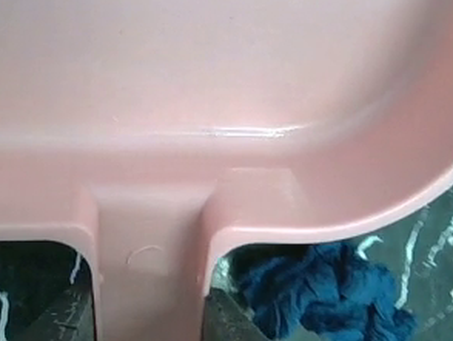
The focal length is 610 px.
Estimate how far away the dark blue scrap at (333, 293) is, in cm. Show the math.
True size ≈ 4.4 cm
Opposite edges: (232, 277), (395, 304)
Apparent size = sqrt((395 - 232)^2 + (304 - 277)^2) = 165 px
Distance from the camera = focal length * true size / apparent size = 610 * 4.4 / 165 = 16.3 cm
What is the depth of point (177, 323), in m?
0.144
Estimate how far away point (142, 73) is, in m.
0.130
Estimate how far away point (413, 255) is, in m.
0.182
